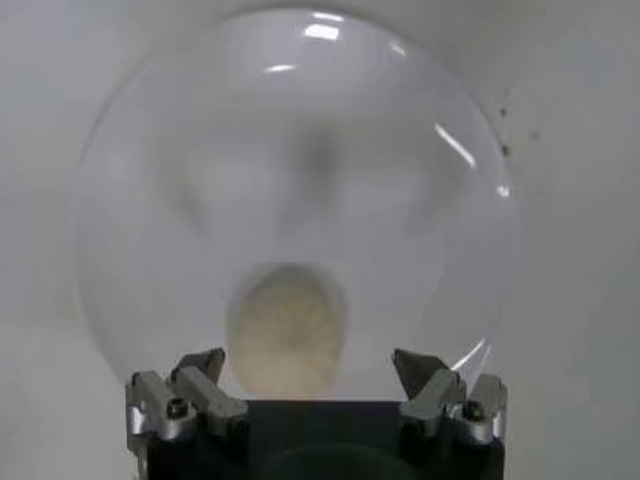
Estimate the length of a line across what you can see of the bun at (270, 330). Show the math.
Actual size ≈ 8.5 cm
Edge pixels: (228, 330), (344, 330)
Size in pixels = 344 - 228 = 116 px
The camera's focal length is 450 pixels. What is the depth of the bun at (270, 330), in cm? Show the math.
Depth = focal length × actual size / size in pixels = 450 × 8.5 / 116 = 33.0 cm
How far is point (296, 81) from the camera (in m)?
0.317
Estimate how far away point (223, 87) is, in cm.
30.9
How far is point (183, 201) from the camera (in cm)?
31.7
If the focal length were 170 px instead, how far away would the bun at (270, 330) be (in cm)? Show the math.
Depth = focal length × actual size / size in pixels = 170 × 8.5 / 116 = 12.5 cm
